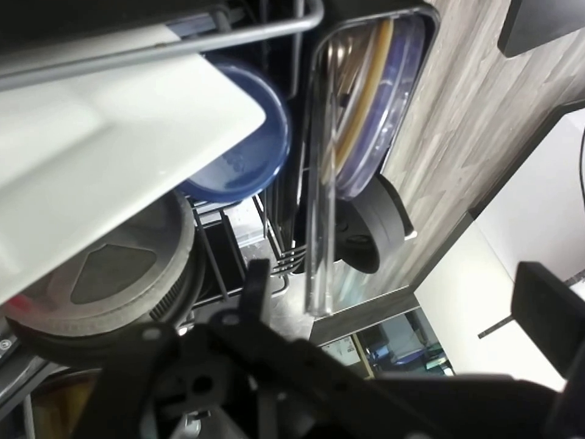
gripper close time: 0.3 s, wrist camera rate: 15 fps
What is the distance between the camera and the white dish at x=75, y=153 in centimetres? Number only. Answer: 14.6
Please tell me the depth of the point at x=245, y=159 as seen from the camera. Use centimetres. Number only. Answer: 19.5
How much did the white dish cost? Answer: I can't tell from the photo.
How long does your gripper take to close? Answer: My gripper takes 0.3 s to close.
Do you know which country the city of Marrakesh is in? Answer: Marrakesh is in Morocco.
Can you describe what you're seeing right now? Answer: I see a rack holding a white dish, a round blue item and other kitchenware, with a wood-look floor and part of a room beyond it.
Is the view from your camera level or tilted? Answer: The view is strongly tilted, with the floor and walls running diagonally.
